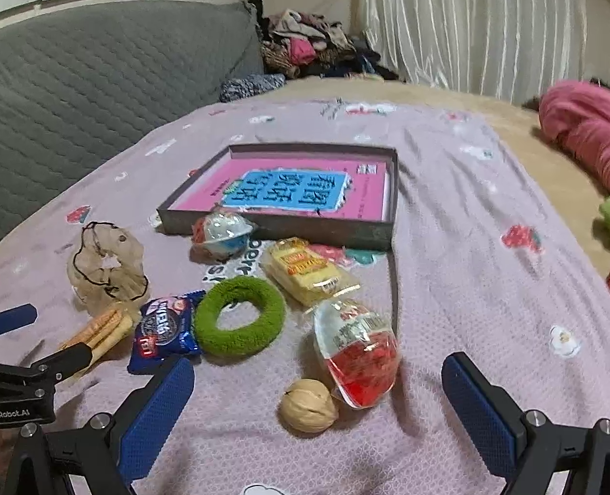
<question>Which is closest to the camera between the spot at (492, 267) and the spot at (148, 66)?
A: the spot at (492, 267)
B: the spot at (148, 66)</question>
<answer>A</answer>
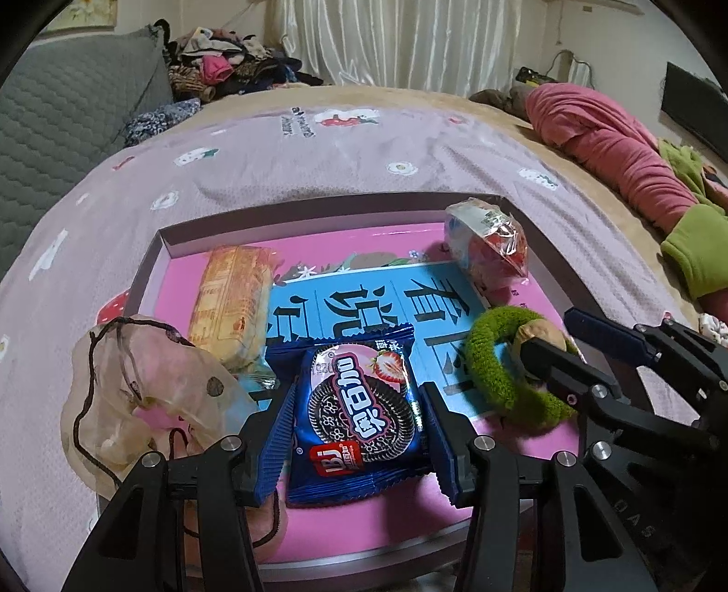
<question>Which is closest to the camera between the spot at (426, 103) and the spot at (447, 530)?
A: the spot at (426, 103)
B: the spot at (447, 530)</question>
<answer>B</answer>
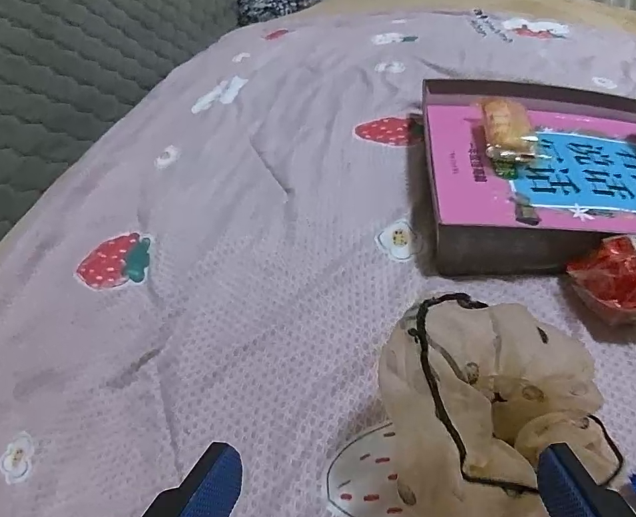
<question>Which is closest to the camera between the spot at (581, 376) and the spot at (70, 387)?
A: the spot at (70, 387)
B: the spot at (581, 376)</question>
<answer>B</answer>
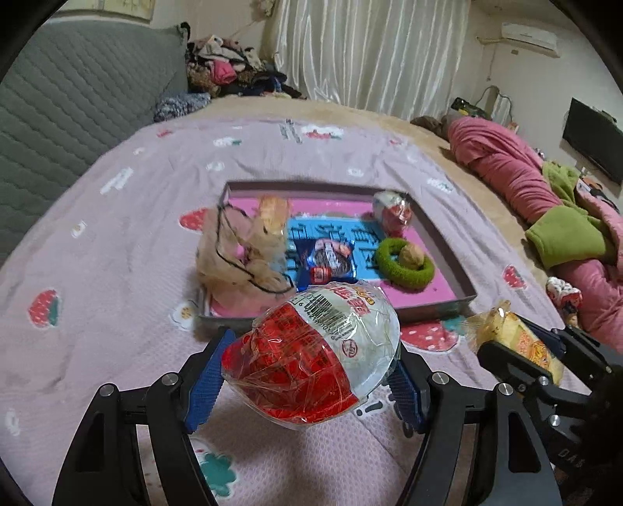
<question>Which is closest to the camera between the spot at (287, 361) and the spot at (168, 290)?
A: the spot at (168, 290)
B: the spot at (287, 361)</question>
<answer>B</answer>
